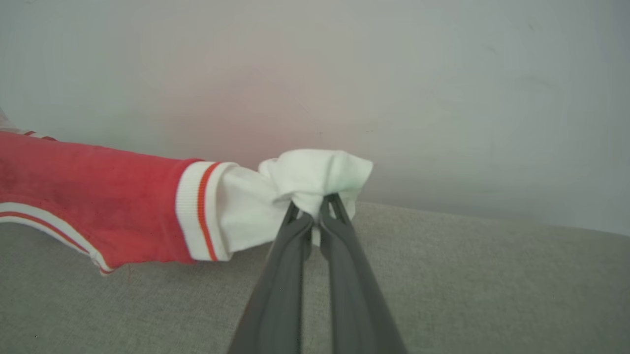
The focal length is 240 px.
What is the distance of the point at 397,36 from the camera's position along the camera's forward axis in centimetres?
24.8

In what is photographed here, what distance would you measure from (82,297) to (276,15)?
307mm

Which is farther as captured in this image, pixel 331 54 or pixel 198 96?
pixel 198 96

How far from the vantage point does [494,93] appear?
0.270 metres

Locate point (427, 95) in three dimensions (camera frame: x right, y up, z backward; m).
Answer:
(0.137, 0.095, -0.286)

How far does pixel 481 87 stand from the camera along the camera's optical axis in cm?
26.8

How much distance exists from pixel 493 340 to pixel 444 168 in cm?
25.4

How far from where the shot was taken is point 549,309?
0.162 metres

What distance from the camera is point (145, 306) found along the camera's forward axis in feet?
0.546

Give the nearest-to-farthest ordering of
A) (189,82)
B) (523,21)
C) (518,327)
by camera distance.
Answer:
1. (518,327)
2. (523,21)
3. (189,82)

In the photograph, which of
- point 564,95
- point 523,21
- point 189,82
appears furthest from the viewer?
point 189,82

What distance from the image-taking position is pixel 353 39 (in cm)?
25.8

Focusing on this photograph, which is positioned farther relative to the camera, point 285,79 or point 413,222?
point 285,79

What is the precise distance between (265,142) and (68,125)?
1.327ft

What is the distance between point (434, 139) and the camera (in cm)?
32.7

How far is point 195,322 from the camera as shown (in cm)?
15.9

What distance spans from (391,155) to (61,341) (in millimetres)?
384

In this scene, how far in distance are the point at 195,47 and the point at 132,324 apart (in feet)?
0.967

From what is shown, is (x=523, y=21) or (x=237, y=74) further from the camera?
(x=237, y=74)

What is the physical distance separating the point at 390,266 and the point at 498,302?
0.258ft

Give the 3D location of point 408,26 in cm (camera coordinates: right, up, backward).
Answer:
(9.7, 15.0, -24.0)

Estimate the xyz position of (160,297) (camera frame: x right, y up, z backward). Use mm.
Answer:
(-113, -91, -171)

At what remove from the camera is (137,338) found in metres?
0.151
